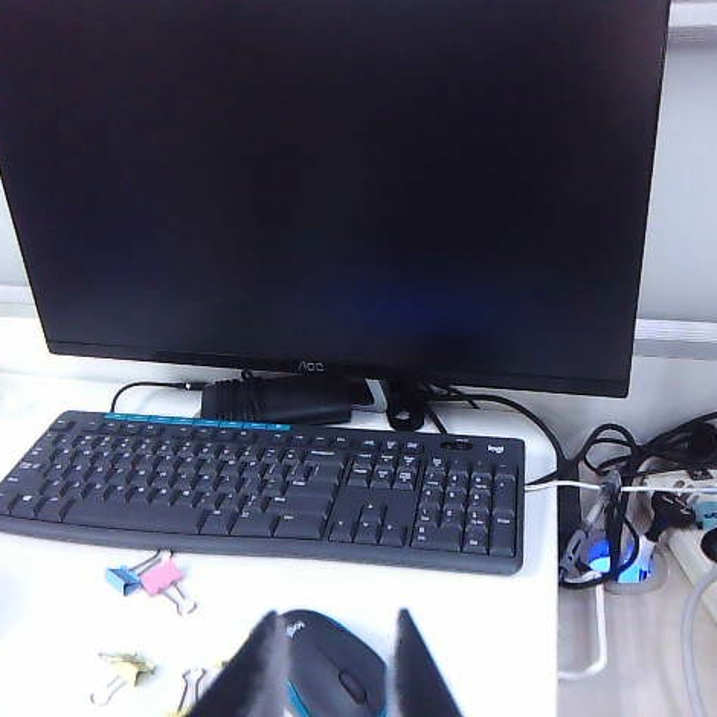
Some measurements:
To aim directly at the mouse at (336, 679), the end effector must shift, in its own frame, down.
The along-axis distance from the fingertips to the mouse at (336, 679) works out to 180 mm.
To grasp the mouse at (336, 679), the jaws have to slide left.
